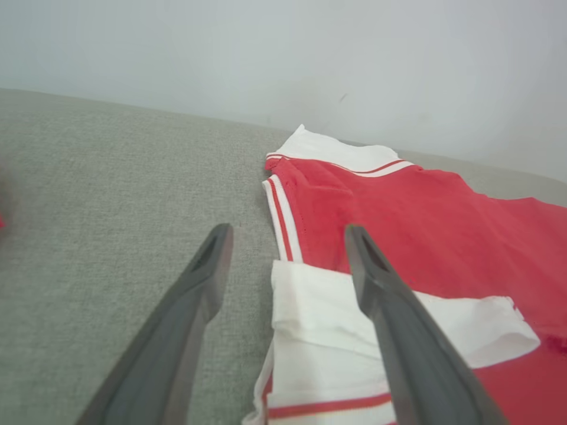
If you measured straight from point (424, 236) to point (112, 253) with a ruler, what would you get?
Answer: 22.3 cm
Distance, point (157, 327) to point (10, 318)?
Answer: 10.6 cm
From point (404, 363), how far is point (178, 23)?
Answer: 45.0 cm
Checking: how far is point (157, 327) from my camera right now?
Answer: 6.6 cm
quick q: point (112, 253) under 8.2 cm from the cam? Reply YES or NO.
Answer: NO
What distance is point (424, 236) from the camera at?
Answer: 23.6 cm
